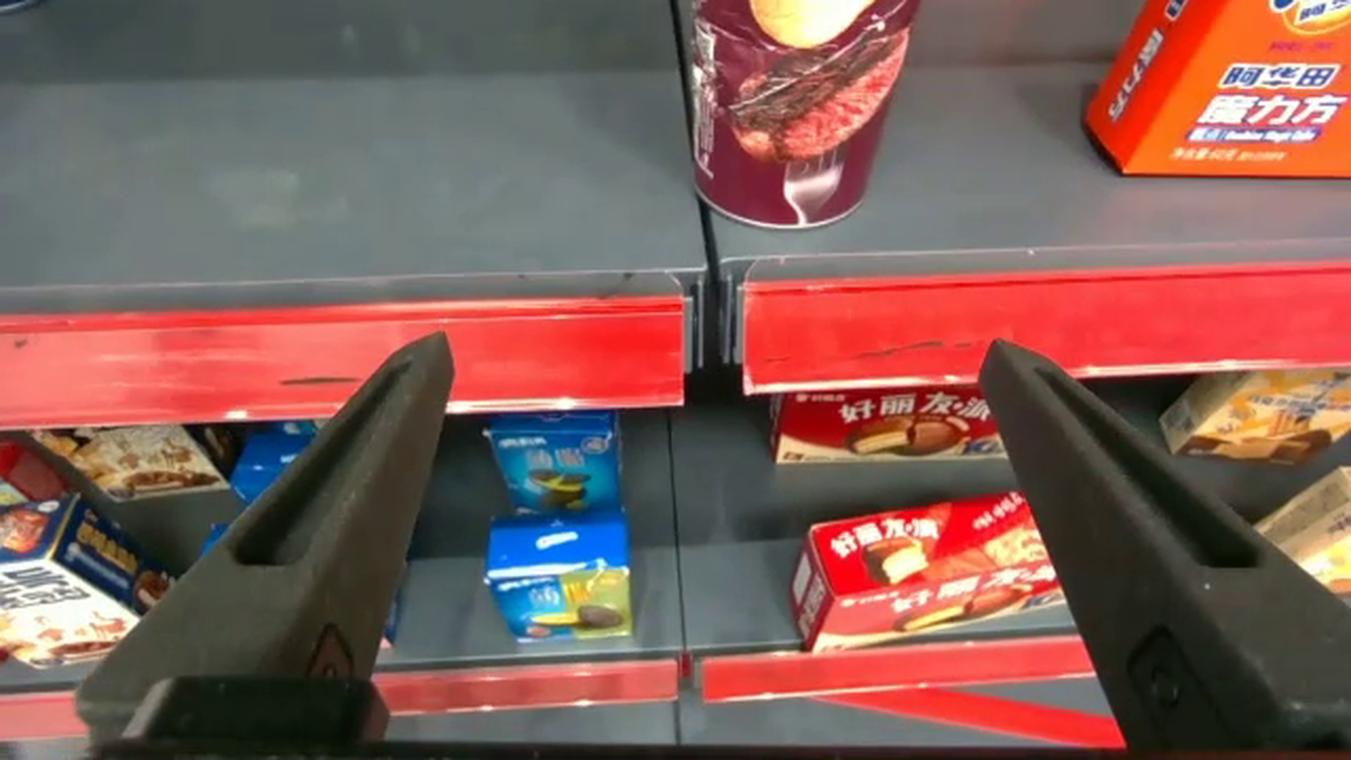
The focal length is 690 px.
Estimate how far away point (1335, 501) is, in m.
0.489
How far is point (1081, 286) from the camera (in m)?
0.228
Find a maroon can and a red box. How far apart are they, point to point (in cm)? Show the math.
Maroon can: at (794, 60), depth ~ 19.4 cm
Red box: at (908, 571), depth ~ 46.0 cm
Gap in the image plane ~ 25.1 cm
Depth gap = 46.0 - 19.4 = 26.6 cm
Distance = sqrt(gap in the image plane**2 + depth gap**2) = sqrt(25.1**2 + 26.6**2) = 36.6 cm
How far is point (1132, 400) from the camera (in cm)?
66.1
